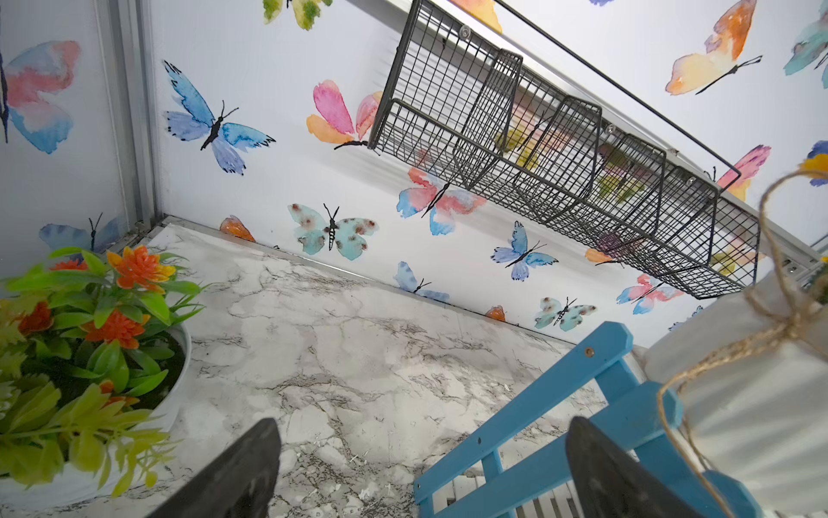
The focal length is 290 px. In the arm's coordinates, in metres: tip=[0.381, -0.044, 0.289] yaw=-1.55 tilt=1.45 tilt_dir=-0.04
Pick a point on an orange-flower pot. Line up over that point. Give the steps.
Orange-flower pot: pixel (90, 358)
Spot straight below the gripper: below the picture
Error right in the picture ≈ -0.163 m
Error up in the picture ≈ 0.069 m
Picture right, in the arm's axes = (cos(yaw), sin(yaw)) = (cos(-1.55), sin(-1.55)) = (0.021, -1.000)
Picture up, in the arm's axes = (-sin(yaw), cos(yaw)) = (1.000, 0.021)
Move = error right * picture right + error up * picture up = -0.163 * (0.021, -1.000) + 0.069 * (1.000, 0.021) = (0.066, 0.164) m
New position = tip + move = (0.381, -0.044) + (0.066, 0.164) = (0.447, 0.120) m
Distance to move = sqrt(0.066^2 + 0.164^2) = 0.177 m
Already lined up (within 0.02 m)? 0.177 >= 0.02, so no
